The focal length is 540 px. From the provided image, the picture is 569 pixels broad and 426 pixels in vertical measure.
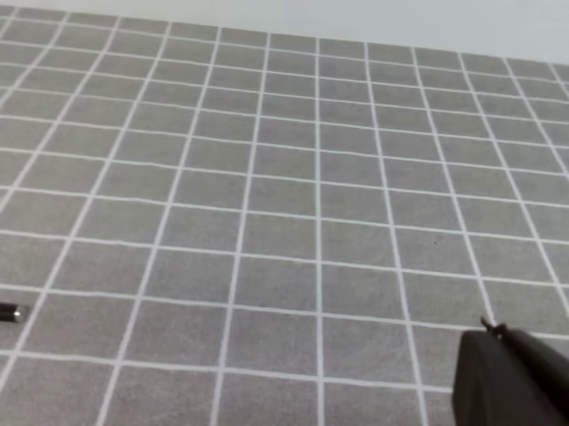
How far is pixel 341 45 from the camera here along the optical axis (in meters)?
0.533

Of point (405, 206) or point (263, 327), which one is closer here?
point (263, 327)

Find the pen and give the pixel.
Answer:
(12, 312)

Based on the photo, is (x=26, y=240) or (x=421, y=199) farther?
(x=421, y=199)

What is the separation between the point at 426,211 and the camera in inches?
14.71

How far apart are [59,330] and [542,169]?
14.35 inches

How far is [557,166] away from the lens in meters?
0.431

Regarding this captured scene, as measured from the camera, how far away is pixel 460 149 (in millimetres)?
431

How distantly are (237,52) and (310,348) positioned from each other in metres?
0.316

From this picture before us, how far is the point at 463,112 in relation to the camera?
47.0 centimetres

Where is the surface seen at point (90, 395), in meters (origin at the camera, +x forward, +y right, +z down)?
(0.244, -0.083, 0.075)

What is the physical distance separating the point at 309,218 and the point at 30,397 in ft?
0.623

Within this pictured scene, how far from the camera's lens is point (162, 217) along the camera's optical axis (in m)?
0.332

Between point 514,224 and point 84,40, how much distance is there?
380 mm

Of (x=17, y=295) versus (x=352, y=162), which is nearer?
(x=17, y=295)

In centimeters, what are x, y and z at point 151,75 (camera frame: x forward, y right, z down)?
(44.9, -10.2, -12.7)

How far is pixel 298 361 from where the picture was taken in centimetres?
27.2

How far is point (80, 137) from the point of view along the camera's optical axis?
376 mm
